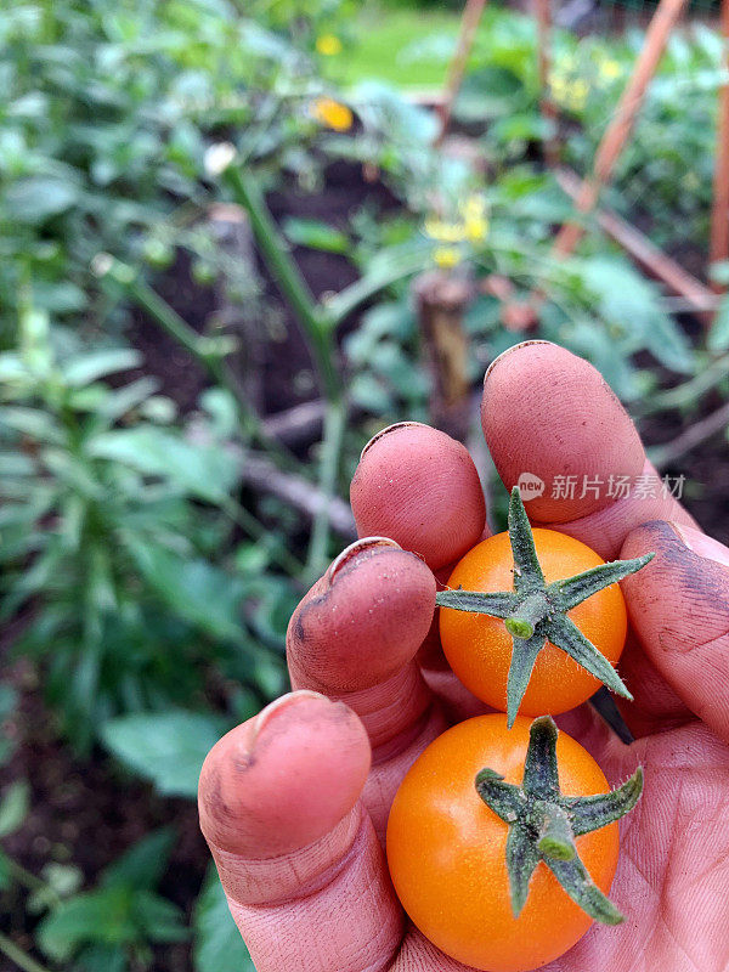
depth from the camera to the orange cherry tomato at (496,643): 12.6 cm
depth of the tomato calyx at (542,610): 12.2 cm
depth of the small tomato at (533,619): 12.1 cm
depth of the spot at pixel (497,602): 12.4 cm
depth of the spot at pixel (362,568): 11.9 cm
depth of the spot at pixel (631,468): 14.3 cm
